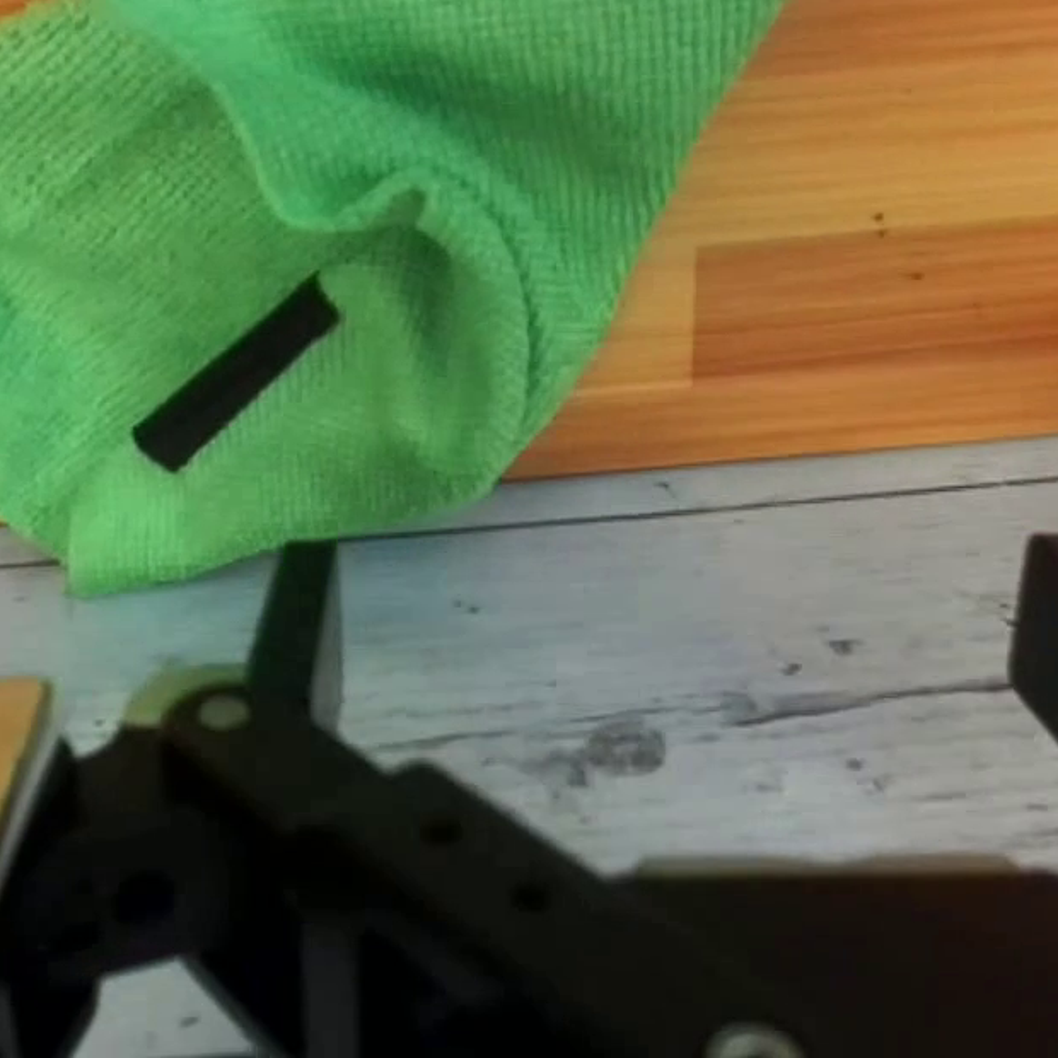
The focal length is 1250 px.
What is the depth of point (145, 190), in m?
0.21
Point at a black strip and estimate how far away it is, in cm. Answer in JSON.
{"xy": [234, 371], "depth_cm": 22.4}
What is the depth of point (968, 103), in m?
0.22
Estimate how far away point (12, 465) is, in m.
0.23
